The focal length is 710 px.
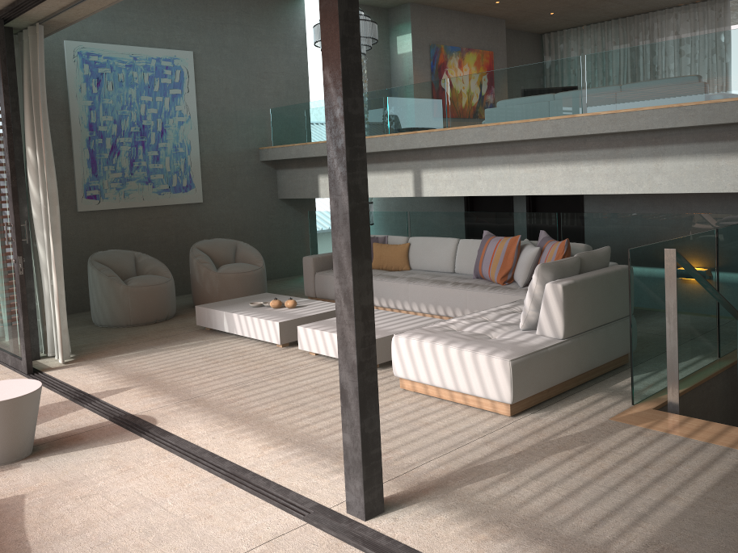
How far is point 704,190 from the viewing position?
6200 mm

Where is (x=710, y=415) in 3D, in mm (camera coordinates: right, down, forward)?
(2375, 962, 5109)

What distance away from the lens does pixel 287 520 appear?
3311mm

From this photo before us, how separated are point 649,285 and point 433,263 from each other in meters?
3.48

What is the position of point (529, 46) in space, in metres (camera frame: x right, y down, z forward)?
(3.38, -4.86, 14.83)

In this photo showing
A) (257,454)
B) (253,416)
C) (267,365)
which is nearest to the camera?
(257,454)

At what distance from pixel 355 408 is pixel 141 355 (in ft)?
12.5

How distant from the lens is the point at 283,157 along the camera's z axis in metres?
9.93

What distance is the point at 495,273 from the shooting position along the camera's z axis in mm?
6824

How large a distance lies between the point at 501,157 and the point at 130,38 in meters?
4.94

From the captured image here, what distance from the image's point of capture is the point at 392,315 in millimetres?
6402

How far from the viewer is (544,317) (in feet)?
15.7

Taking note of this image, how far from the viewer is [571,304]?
4739mm

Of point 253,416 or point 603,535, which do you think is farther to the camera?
point 253,416

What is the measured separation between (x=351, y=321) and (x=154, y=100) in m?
7.03

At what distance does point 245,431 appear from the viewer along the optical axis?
4398 mm

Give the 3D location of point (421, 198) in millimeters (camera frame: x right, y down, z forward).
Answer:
(797, -1191, 10796)

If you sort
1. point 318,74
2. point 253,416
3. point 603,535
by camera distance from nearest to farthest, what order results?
1. point 603,535
2. point 253,416
3. point 318,74

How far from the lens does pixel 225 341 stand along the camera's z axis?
6819 millimetres

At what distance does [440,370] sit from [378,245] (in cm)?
374

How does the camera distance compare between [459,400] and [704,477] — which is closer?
[704,477]

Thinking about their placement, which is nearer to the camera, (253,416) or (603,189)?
(253,416)

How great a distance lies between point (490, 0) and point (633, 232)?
6.14 meters
